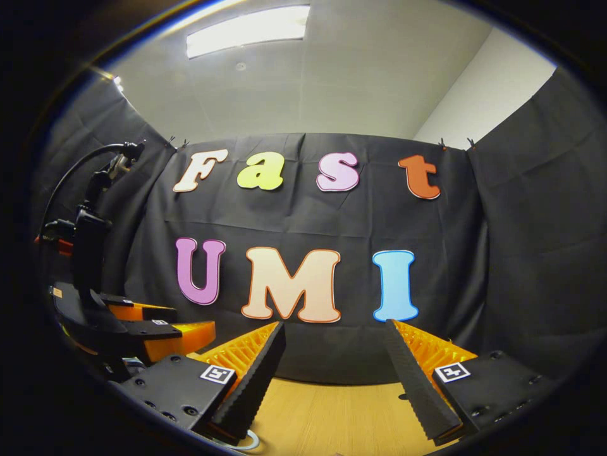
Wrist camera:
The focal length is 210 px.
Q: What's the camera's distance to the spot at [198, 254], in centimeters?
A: 83
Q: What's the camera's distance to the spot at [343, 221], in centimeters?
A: 84
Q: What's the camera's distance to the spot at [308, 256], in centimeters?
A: 80
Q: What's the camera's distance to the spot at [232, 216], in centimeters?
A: 90
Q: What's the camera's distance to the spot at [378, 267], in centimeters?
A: 75
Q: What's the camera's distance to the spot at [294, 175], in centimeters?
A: 97
